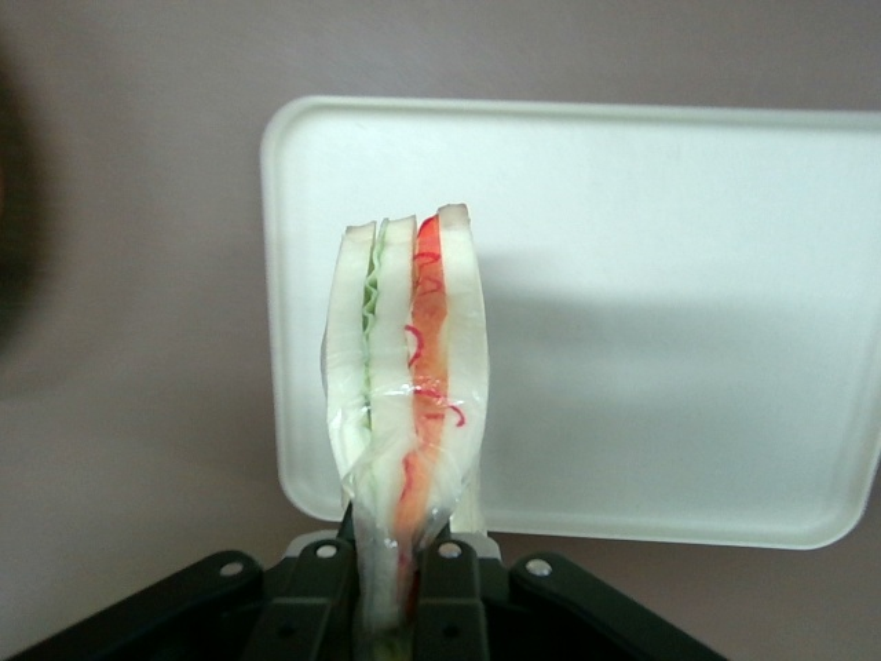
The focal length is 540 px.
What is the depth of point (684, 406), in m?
0.337
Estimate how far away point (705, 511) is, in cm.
35.6
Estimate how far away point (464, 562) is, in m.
0.113
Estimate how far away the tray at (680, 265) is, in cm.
34.3
